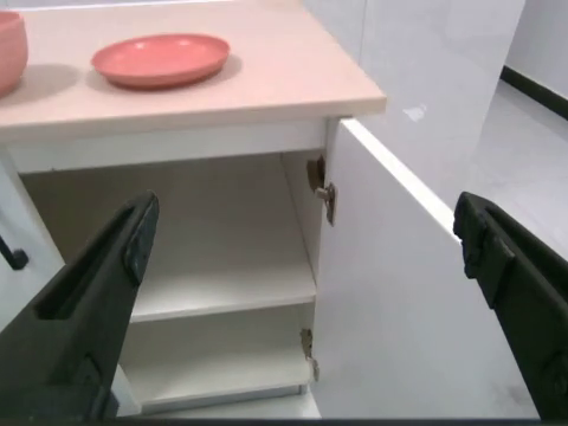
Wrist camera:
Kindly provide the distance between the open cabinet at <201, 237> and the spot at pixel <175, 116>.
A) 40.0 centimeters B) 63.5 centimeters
A)
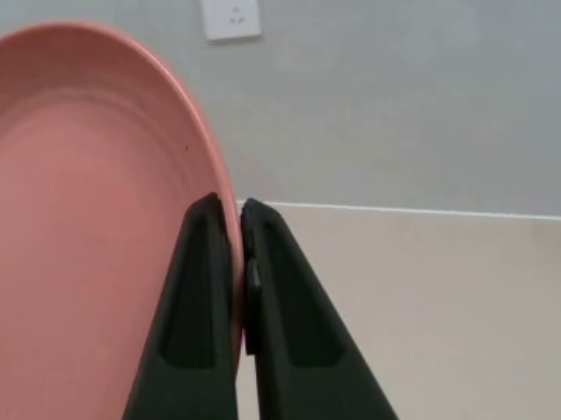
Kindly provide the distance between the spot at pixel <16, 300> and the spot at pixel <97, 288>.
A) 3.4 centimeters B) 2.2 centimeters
A)
